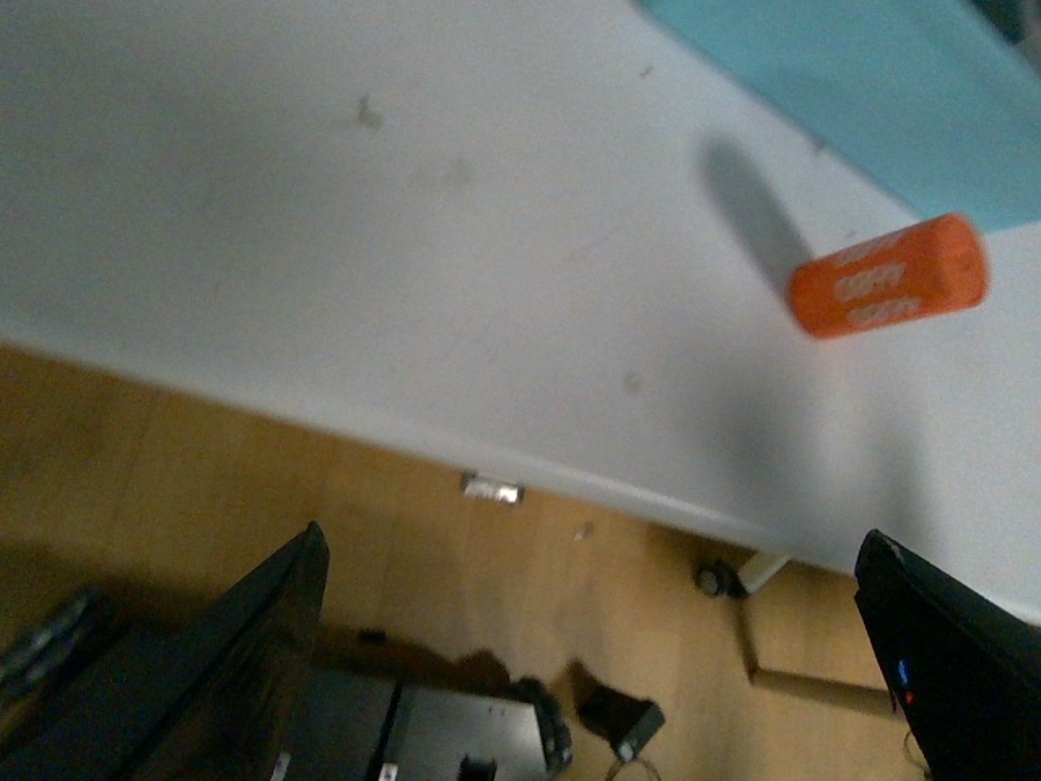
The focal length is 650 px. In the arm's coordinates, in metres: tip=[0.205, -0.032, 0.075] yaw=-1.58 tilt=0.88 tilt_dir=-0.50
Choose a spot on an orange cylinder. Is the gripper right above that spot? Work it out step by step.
Orange cylinder: at (923, 269)
Where the gripper would land: (176, 542)
Error right in the image ≈ 0.233 m
Error up in the image ≈ 0.124 m
Image right, in the arm's axes = (cos(yaw), sin(yaw)) = (cos(-1.58), sin(-1.58)) = (-0.009, -1.000)
Image up, in the arm's axes = (-sin(yaw), cos(yaw)) = (1.000, -0.009)
Move = error right × image right + error up × image up = 0.233 × (-0.009, -1.000) + 0.124 × (1.000, -0.009) = (0.122, -0.234) m
New position = tip + move = (0.205, -0.032) + (0.122, -0.234) = (0.327, -0.266) m
Distance to move = √(0.122² + (-0.234)²) = 0.264 m
Lined up (within 0.02 m)? 0.264 ≥ 0.02, so no
